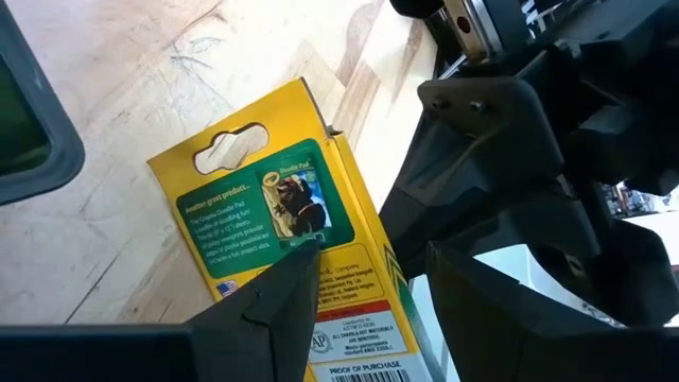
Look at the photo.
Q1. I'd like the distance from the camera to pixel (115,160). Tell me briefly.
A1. Close to 11.8 centimetres.

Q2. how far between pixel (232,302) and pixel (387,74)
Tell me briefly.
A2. About 26.8 centimetres.

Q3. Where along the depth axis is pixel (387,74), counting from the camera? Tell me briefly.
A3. Its depth is about 29.6 centimetres.

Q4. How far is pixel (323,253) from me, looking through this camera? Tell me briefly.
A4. Its depth is about 10.9 centimetres.

